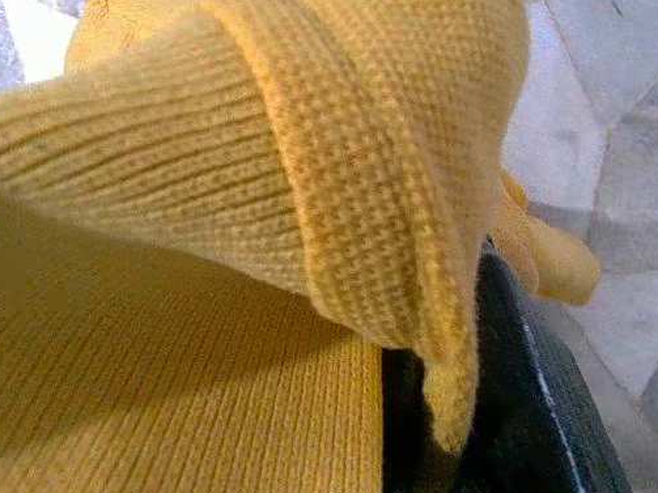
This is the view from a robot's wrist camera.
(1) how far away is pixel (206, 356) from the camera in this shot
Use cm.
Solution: 6.6
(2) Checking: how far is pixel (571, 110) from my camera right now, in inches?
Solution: 24.2
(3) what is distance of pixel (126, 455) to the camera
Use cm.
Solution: 5.9
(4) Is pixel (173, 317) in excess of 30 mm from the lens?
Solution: yes
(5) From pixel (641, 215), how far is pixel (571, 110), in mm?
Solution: 153
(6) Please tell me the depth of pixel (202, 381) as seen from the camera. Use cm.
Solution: 6.5
